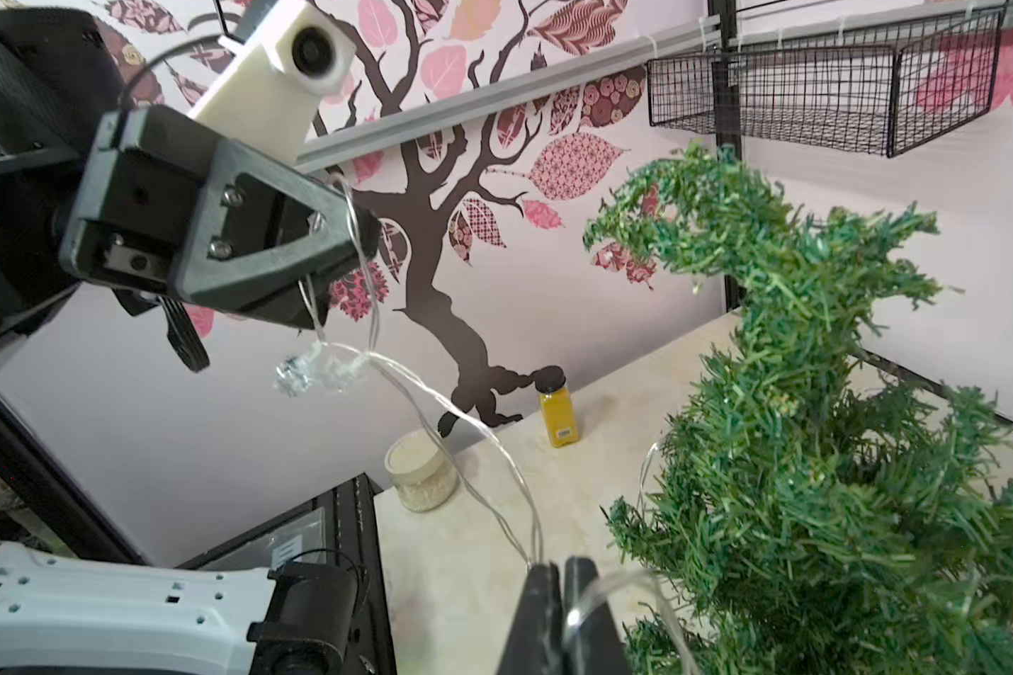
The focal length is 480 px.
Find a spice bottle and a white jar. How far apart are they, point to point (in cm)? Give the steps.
Spice bottle: at (550, 381), depth: about 66.0 cm
White jar: at (418, 467), depth: about 62.1 cm
Offset across the image: about 19.8 cm
Depth offset = 66.0 - 62.1 = 3.9 cm
Total distance = sqrt(offset across the image^2 + depth offset^2) = sqrt(19.8^2 + 3.9^2) = 20.2 cm
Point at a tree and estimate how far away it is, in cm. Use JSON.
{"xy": [843, 549], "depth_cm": 19.1}
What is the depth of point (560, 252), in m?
0.767
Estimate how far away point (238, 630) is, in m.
0.361
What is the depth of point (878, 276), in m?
0.186
